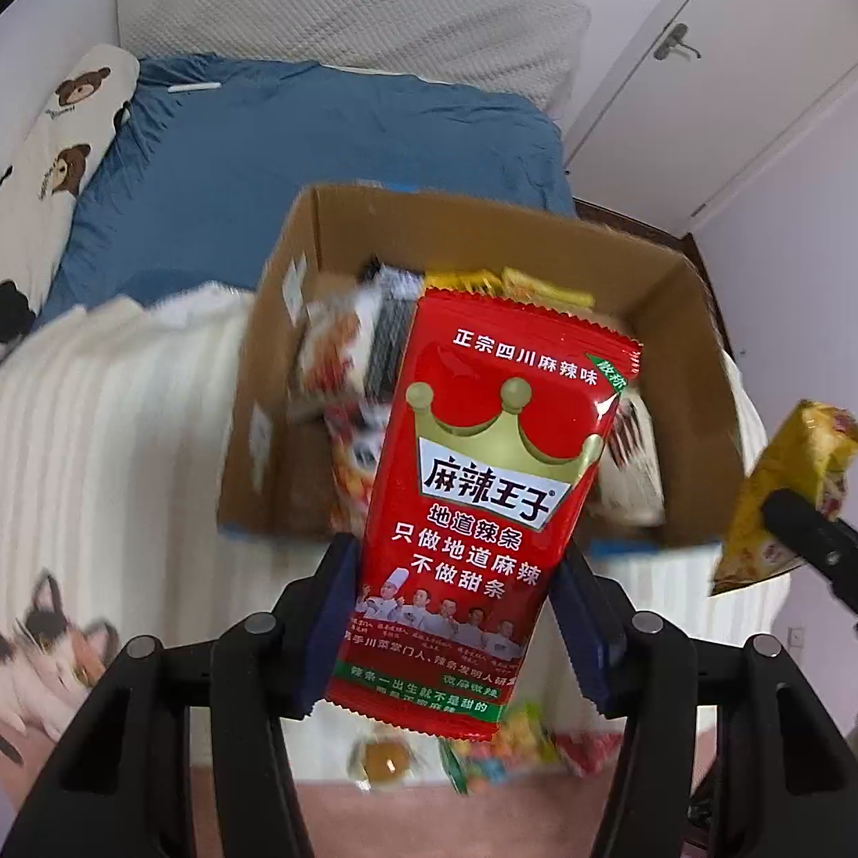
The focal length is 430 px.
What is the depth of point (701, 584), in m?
0.380
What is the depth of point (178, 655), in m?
0.065
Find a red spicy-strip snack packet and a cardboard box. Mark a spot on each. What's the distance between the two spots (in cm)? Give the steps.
Red spicy-strip snack packet: pixel (506, 397), depth ≈ 9.7 cm
Cardboard box: pixel (275, 488), depth ≈ 30.6 cm
Gap in the image plane ≈ 16.1 cm
Depth gap = 30.6 - 9.7 = 20.9 cm
Distance = sqrt(gap in the image plane^2 + depth gap^2) = sqrt(16.1^2 + 20.9^2) = 26.4 cm
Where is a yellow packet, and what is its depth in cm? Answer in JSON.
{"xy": [810, 453], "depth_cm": 13.9}
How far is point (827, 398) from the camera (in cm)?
116.0
